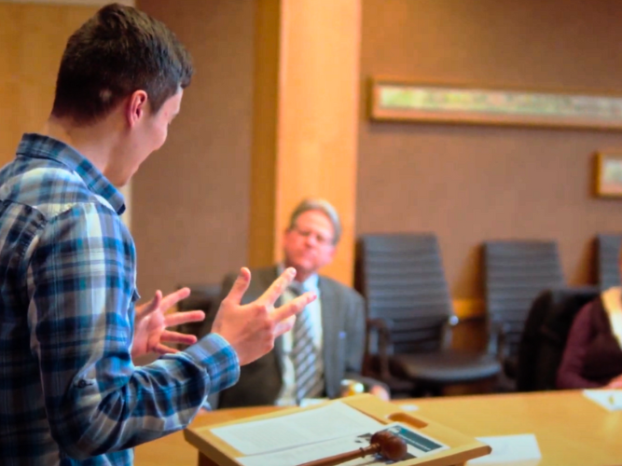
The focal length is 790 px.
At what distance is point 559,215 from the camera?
494 cm

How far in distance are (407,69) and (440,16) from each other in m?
0.37

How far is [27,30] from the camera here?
4052mm

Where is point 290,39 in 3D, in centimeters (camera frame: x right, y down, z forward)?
(-9, -89, 362)

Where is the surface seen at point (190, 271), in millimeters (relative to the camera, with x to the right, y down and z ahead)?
(-701, 226, 4614)

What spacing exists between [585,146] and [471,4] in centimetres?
118

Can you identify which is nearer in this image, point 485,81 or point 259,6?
point 259,6

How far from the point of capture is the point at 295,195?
3.69 metres

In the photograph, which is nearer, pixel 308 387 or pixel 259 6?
pixel 308 387

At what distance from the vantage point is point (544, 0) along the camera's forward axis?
4.74 m

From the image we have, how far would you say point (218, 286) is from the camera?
276 cm

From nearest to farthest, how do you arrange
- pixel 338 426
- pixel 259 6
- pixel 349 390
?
pixel 338 426 → pixel 349 390 → pixel 259 6

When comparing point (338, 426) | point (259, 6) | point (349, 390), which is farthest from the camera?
point (259, 6)

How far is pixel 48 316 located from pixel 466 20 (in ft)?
13.5

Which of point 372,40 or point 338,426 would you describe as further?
point 372,40

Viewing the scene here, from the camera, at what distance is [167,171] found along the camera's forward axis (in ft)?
14.8

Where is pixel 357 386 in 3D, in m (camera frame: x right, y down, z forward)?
(0.13, 0.44, 2.28)

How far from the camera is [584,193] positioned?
4985mm

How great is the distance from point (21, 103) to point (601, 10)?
345cm

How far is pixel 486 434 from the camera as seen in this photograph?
1966 mm

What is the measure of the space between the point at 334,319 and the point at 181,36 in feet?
7.82

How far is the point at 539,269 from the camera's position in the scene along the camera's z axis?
15.4ft

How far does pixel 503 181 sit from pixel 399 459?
368 cm
